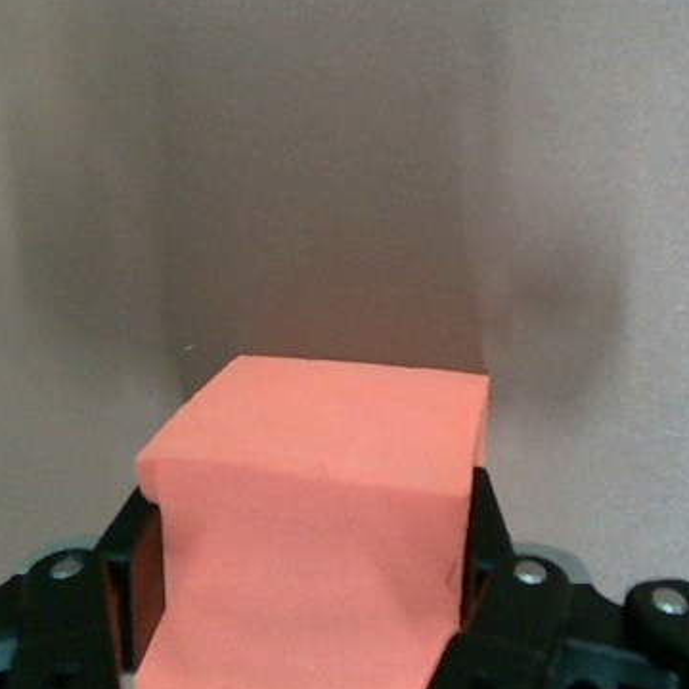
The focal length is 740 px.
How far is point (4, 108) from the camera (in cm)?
19.5
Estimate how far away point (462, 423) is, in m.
0.146
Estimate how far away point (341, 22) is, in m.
0.168
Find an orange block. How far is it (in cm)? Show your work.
Pixel: (307, 481)
Edge pixels: (163, 527), (466, 527)
Apparent size = 466 − 163 = 303 px
Physical size ≈ 5.4 cm
Depth = focal length × physical size ÷ apparent size = 740 × 5.4 ÷ 303 = 13.2 cm
